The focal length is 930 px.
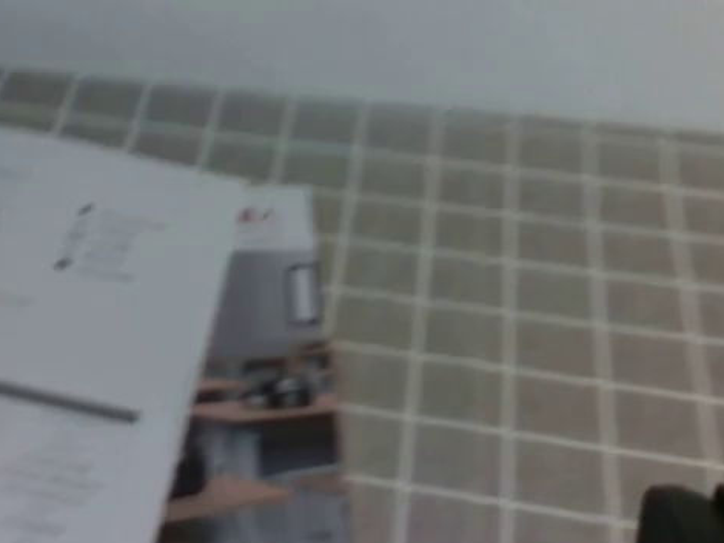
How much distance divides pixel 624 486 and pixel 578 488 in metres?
0.023

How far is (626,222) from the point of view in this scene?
0.577 m

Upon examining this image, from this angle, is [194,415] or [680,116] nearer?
[194,415]

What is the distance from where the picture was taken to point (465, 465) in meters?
0.457

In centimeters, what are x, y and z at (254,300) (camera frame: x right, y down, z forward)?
(-5.9, 1.6, 51.0)

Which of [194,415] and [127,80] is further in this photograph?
[127,80]

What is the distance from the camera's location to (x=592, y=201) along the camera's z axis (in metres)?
0.587

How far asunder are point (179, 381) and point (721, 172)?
0.373m

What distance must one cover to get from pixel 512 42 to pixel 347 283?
19.3cm

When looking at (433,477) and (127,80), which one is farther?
(127,80)

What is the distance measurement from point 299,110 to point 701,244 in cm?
26.8

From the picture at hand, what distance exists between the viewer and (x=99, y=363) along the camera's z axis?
47.1 centimetres

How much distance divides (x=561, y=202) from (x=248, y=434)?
0.831 ft

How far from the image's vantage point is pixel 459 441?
46.5 centimetres

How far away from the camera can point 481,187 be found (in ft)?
1.937

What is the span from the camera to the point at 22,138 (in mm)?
574

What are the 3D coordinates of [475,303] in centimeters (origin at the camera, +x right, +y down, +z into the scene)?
(6.4, 1.8, 52.6)

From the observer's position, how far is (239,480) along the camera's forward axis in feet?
1.433

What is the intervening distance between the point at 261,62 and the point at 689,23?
268 millimetres

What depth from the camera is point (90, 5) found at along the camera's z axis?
606 mm

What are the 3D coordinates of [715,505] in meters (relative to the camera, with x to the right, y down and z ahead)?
(0.040, 0.027, 0.108)
